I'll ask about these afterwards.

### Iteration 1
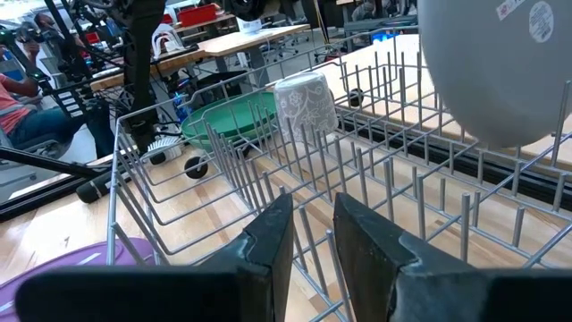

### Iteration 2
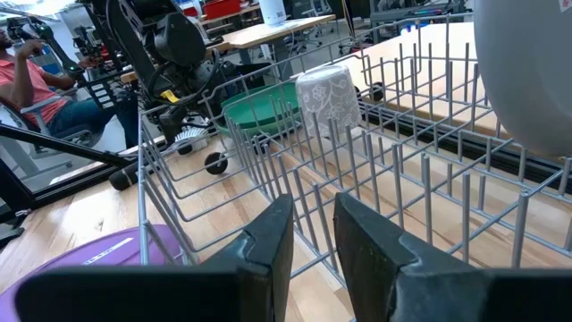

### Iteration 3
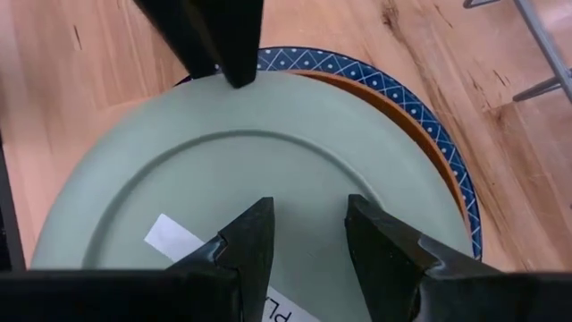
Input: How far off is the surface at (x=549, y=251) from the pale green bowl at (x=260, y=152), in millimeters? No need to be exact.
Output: 217 mm.
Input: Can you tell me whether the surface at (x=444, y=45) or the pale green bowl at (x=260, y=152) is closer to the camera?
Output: The pale green bowl at (x=260, y=152).
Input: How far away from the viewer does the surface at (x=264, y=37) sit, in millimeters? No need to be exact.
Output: 206 mm.
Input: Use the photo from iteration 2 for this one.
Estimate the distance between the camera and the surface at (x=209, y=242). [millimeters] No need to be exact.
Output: 396 mm.
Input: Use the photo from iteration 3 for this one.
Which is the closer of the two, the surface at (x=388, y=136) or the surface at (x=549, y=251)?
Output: The surface at (x=388, y=136).
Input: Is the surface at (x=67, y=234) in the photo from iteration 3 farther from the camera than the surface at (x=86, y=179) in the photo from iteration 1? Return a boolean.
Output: False
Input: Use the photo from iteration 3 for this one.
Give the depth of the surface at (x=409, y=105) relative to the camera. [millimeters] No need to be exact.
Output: 181 mm.
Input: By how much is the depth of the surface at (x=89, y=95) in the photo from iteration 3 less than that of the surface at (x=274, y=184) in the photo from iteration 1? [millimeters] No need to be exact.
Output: 288 mm.
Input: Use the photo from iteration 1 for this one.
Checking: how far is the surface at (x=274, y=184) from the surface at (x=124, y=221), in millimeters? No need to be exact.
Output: 253 mm.
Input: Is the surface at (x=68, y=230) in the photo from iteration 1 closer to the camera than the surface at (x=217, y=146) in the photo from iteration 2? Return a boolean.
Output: True
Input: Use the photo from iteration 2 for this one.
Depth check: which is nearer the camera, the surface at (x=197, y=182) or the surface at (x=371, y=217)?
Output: The surface at (x=371, y=217).
